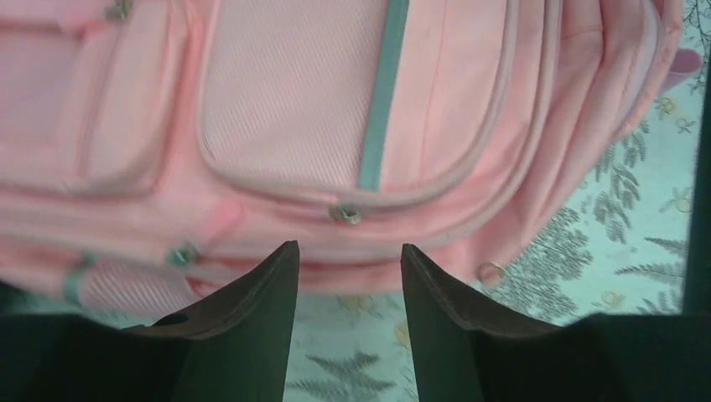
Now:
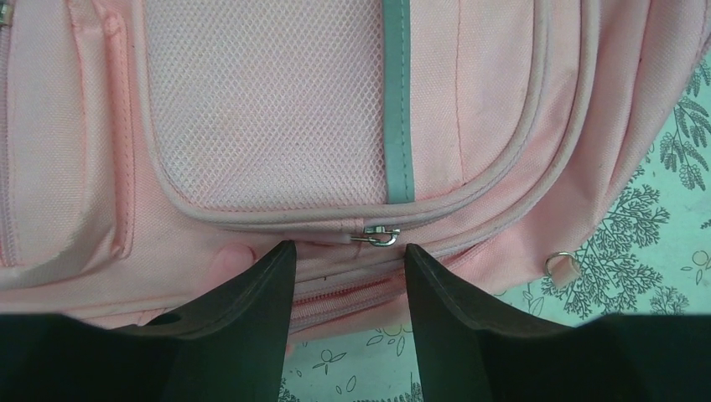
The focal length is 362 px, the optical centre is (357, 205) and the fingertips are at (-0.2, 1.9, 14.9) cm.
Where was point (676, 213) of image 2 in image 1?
[598, 258]
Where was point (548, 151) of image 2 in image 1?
[498, 182]
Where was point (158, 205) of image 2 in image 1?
[192, 158]
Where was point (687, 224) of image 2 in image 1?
[604, 268]
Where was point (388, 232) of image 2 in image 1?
[354, 211]
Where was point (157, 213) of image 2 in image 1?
[190, 164]
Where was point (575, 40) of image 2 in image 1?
[530, 103]
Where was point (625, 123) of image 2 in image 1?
[557, 169]
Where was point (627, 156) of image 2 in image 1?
[555, 195]
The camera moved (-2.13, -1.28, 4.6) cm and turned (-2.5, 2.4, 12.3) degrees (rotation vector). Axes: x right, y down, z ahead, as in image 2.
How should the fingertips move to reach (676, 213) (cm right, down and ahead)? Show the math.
Same point in image 1: (598, 258)
Lens distortion: small
Without the rotation = (598, 258) rotated by (2.5, -2.4, -12.3) degrees = (580, 192)
Disparity in x = 580 - 676 = -96 px
Pixels from centre = 580 - 357 = 223 px
Depth = (focal length * move right - pixels from centre * move ahead) / disparity = (362 * (-2.13) - 223 * 4.6) / (-96) = (-771.06 - 1025.8) / (-96) = -1796.86 / (-96) = 18.7 cm
Right of the camera ~ 16.7 cm
Down from the camera ~ 0.4 cm
From the fingertips = (right, down, depth) - fingertips = (16.7, 0.4, 18.7) - (-0.2, 1.9, 14.9) = (16.9, -1.5, 3.8) cm
Would closing now pinch that exact spot? no
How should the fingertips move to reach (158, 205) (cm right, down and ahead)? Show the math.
Same point in image 1: (192, 158)
Lens distortion: small
Without the rotation = (192, 158) rotated by (2.5, -2.4, -12.3) degrees = (164, 180)
Disparity in y = 180 - 205 = -25 px
Pixels from centre = 180 - 205 = -25 px
Depth = (focal length * move down - pixels from centre * move ahead) / disparity = (362 * (-1.28) - (-25) * 4.6) / (-25) = (-463.36 - (-115)) / (-25) = -348.36 / (-25) = 13.9 cm
Right of the camera = (x - centre x) * depth / focal length = (158 - 357) * 13.9 / 362 = -7.6 cm
Down from the camera = (y - centre y) * depth / focal length = (205 - 205) * 13.9 / 362 = 0.0 cm
From the fingertips = (right, down, depth) - fingertips = (-7.6, 0.0, 13.9) - (-0.2, 1.9, 14.9) = (-7.4, -1.9, -1.0) cm
Would closing now pinch that exact spot? no
